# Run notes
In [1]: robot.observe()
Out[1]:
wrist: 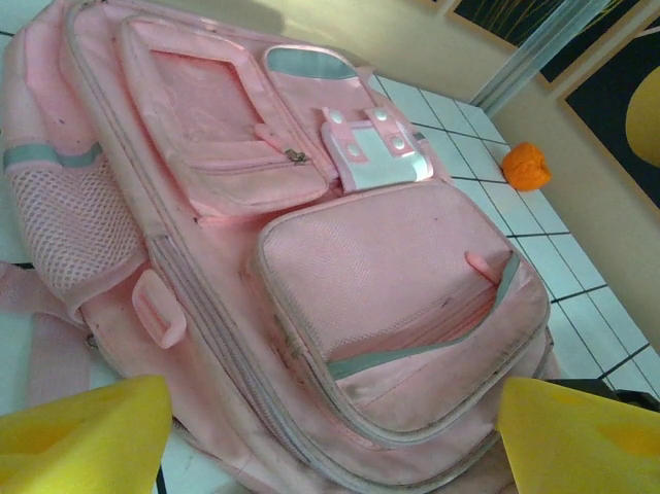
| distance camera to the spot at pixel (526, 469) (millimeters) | 84 |
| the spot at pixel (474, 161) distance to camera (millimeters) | 635 |
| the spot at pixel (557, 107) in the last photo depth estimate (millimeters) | 745 |
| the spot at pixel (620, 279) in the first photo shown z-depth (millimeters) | 673 |
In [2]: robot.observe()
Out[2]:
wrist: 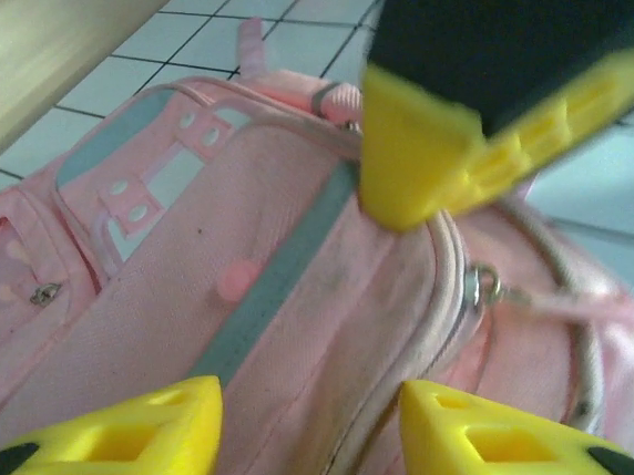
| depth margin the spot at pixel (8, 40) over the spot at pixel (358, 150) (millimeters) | 330 |
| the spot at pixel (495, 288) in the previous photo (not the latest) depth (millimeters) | 293 |
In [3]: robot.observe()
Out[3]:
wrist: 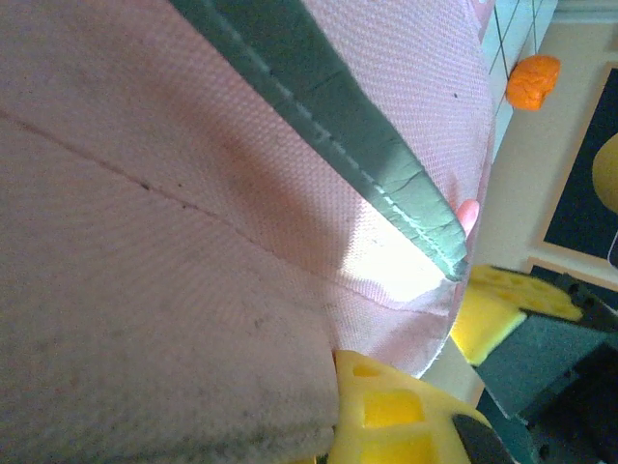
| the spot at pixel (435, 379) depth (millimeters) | 691 |
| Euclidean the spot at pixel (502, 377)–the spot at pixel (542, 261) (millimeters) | 555 |
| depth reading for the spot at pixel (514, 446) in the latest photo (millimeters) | 614 |
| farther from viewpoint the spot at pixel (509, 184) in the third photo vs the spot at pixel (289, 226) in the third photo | spot at pixel (509, 184) in the third photo |
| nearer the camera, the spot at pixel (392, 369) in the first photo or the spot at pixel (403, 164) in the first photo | spot at pixel (392, 369) in the first photo |
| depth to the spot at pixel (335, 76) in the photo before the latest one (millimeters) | 426 |
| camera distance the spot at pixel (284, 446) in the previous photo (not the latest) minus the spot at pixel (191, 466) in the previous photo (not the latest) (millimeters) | 32 |
